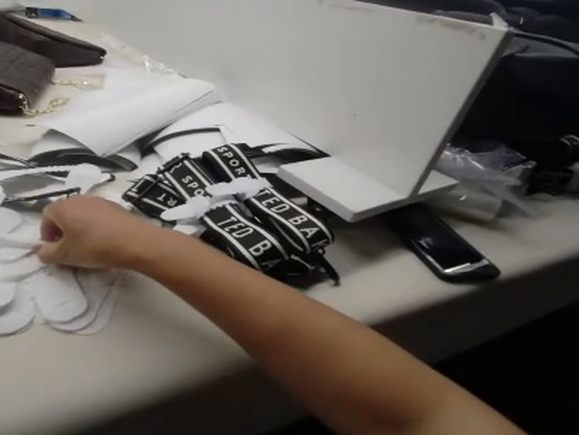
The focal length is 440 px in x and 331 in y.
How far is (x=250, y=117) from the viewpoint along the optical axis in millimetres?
615

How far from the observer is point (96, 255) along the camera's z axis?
1.094 feet

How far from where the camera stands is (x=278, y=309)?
0.31 meters

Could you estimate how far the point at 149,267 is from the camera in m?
0.32

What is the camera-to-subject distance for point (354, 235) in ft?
1.82

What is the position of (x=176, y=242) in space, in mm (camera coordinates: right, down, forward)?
(-82, 23, 327)

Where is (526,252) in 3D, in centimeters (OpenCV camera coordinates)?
(28.8, 5.1, 60.1)

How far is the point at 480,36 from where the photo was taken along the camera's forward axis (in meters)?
0.38

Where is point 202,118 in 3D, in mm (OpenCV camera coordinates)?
(-121, -180, 590)

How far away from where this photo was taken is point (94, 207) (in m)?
0.35

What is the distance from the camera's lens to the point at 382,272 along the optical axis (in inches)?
19.58

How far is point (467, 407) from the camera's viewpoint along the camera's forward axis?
269 millimetres
